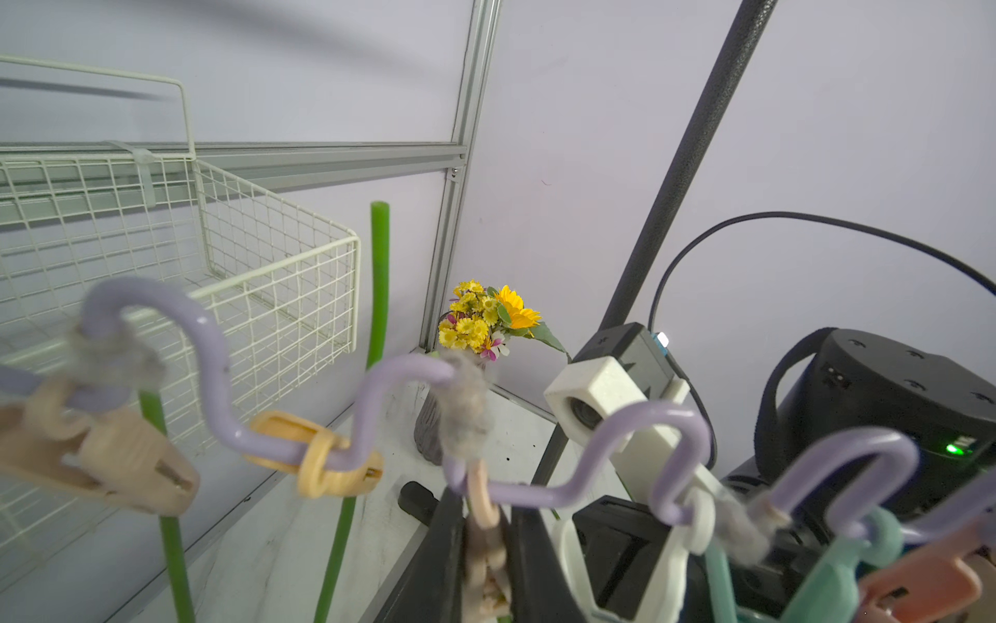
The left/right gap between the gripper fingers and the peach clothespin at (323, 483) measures 0.035 metres left.
